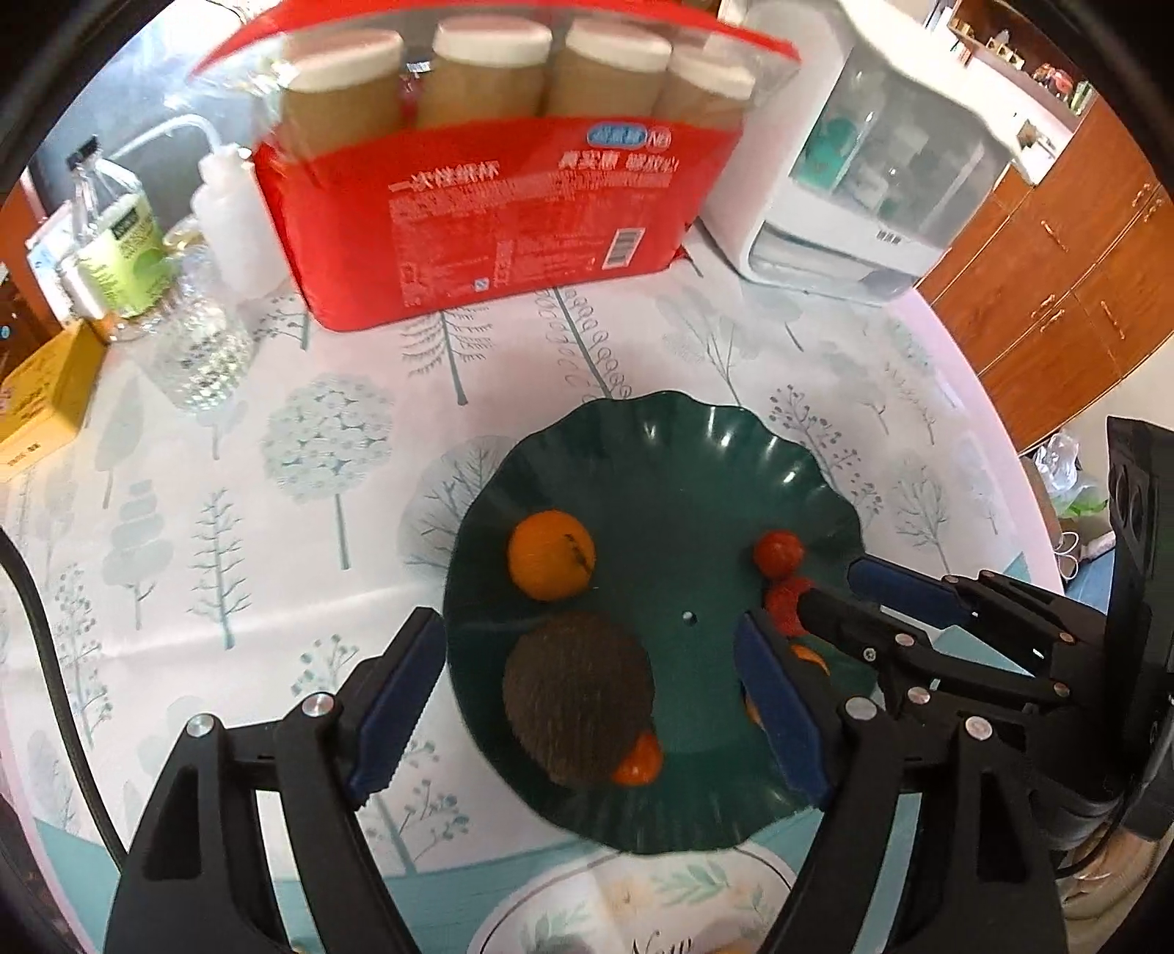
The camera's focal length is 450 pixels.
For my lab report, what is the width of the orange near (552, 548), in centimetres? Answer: 3.8 cm
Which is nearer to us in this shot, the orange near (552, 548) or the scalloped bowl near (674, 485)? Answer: The orange
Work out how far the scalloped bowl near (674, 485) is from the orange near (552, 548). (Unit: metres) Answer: 0.089 m
